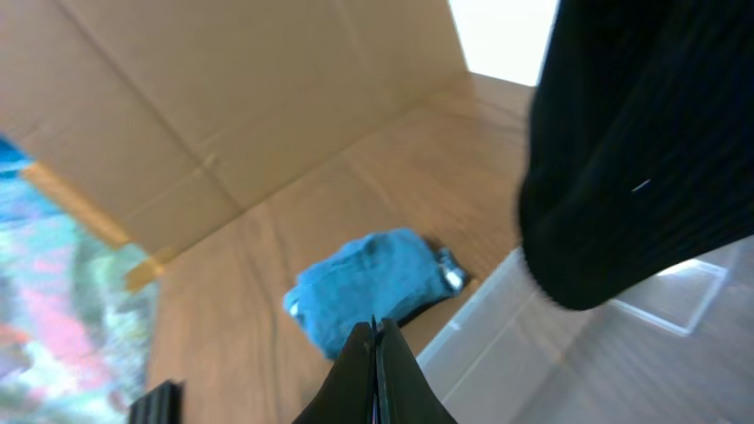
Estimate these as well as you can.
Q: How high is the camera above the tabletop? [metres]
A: ~0.357 m
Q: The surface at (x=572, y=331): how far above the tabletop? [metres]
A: ~0.000 m
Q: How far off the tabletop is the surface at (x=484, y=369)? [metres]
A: ~0.082 m
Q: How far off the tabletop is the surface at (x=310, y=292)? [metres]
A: ~0.071 m
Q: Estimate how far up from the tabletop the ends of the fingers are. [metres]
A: ~0.278 m
